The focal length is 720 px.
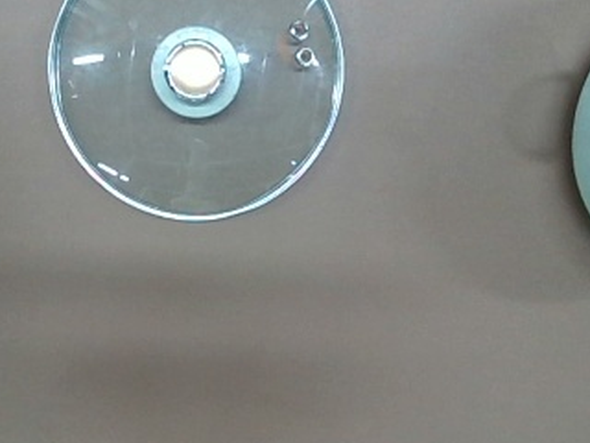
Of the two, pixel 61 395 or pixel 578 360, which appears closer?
pixel 61 395

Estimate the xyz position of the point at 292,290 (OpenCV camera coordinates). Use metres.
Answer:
(-0.004, 0.060, 0.620)

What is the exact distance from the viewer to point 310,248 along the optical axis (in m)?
0.62

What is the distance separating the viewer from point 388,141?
611mm

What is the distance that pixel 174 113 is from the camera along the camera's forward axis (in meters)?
0.59

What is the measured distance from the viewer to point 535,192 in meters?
0.63

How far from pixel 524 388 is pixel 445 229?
16.2 centimetres

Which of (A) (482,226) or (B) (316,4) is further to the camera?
(A) (482,226)

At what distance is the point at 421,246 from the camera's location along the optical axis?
2.058 feet

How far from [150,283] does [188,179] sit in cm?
9.5

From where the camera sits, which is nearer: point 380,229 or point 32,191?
point 32,191

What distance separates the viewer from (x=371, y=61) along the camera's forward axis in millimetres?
600

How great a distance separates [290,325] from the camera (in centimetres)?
62.4

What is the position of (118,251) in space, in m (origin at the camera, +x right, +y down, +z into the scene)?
(-0.151, 0.026, 0.599)

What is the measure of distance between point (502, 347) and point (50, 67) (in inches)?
17.90

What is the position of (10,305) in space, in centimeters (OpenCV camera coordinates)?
(-24.7, 7.3, 59.4)

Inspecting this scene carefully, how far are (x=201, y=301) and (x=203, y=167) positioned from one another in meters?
0.12

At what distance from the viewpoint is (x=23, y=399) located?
0.61 metres

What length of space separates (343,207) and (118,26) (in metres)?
0.24

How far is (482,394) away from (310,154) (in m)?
0.26

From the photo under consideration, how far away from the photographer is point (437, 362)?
644 mm
